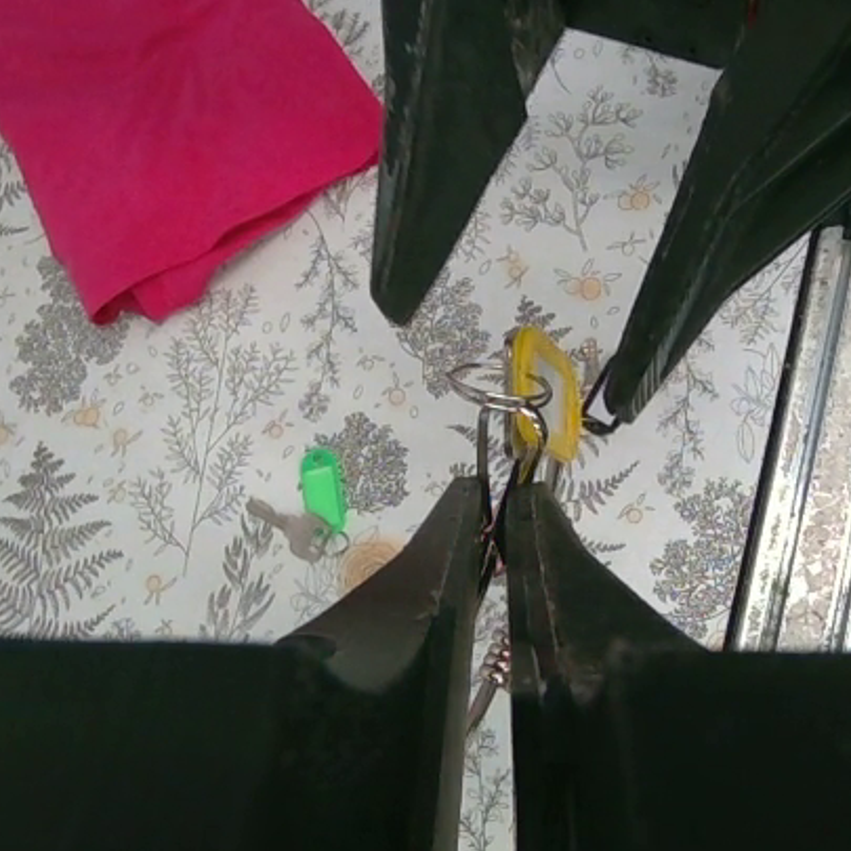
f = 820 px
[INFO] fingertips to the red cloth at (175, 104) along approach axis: 370 mm.
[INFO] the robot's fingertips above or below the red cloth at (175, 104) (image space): Below.
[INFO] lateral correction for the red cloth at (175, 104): Left.
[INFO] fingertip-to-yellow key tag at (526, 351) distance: 27 mm.
